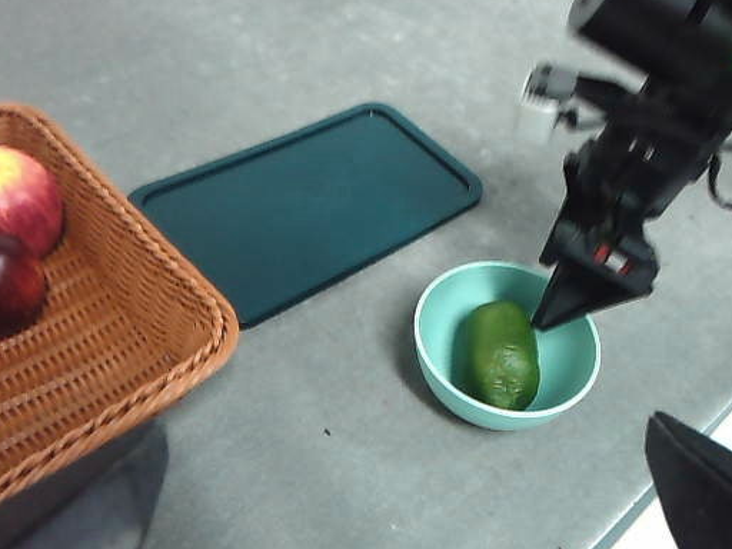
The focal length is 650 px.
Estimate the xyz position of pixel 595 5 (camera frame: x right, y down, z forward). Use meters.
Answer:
(0.117, -0.138, 0.327)

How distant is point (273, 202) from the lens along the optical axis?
54.8 centimetres

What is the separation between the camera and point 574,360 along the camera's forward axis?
1.402 ft

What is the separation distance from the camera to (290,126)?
24.52 inches

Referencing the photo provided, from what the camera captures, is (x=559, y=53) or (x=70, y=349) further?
(x=559, y=53)

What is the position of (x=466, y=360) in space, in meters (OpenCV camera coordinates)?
(0.068, 0.058, 0.432)

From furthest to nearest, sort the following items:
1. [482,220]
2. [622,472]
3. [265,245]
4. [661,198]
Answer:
[482,220]
[265,245]
[622,472]
[661,198]

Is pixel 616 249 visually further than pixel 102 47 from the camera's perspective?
No

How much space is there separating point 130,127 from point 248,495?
0.366 m

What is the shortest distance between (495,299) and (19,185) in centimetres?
32.7

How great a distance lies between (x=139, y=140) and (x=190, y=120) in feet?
0.168

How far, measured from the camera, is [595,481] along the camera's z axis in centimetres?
40.7

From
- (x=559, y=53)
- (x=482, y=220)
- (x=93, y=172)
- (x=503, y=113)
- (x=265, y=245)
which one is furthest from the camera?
(x=559, y=53)

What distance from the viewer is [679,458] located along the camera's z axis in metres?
0.104

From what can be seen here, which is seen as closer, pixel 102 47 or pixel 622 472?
pixel 622 472

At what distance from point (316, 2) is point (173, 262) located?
488mm

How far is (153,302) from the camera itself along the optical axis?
43.3 cm

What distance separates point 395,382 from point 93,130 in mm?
361

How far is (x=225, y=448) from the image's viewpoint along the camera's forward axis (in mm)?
405

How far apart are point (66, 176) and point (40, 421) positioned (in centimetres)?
17.5

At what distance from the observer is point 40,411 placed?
403 millimetres

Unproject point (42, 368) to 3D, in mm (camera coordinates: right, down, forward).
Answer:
(-201, 59, 422)

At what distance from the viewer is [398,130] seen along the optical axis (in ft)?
2.055
